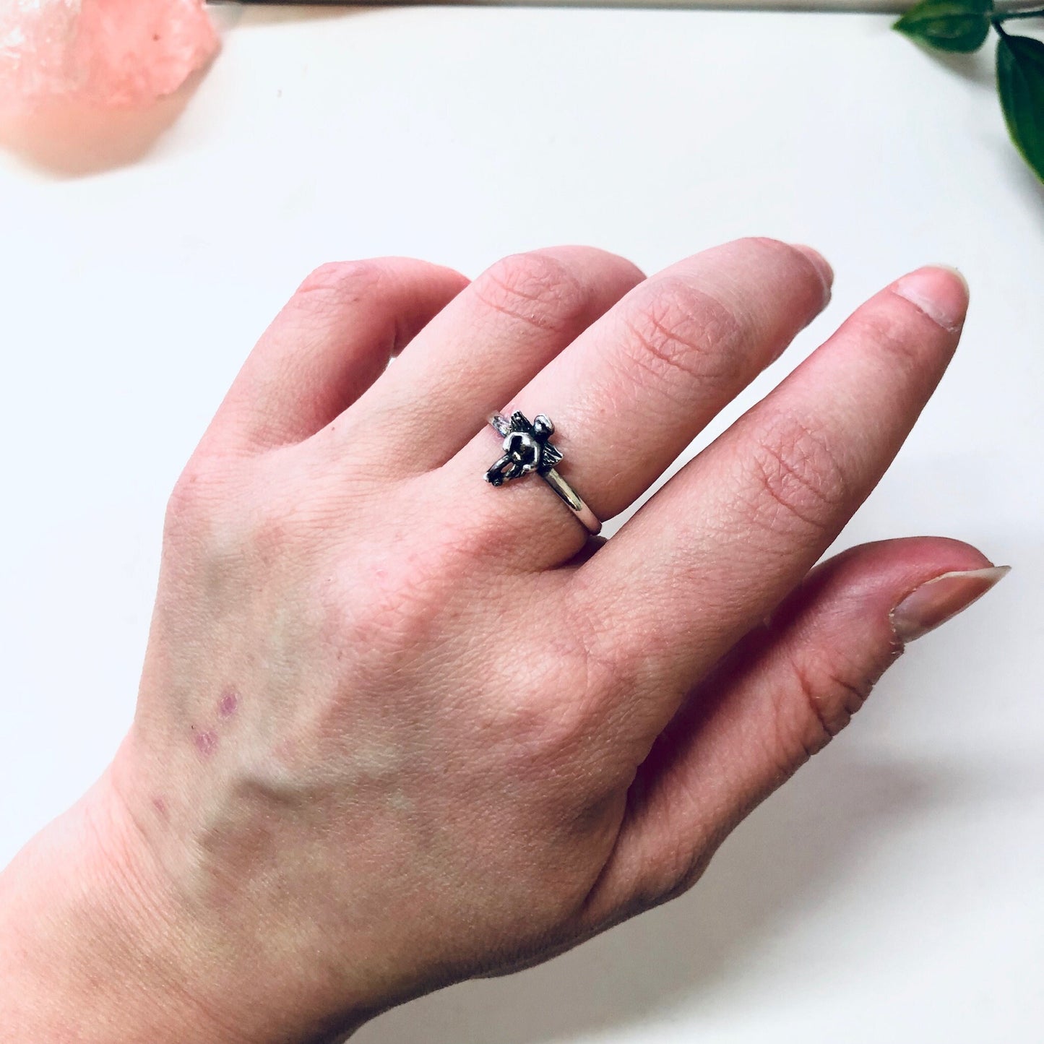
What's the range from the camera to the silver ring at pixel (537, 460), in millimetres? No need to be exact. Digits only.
175
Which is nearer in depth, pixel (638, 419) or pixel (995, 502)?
pixel (638, 419)
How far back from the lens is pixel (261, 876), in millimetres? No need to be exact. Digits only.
186
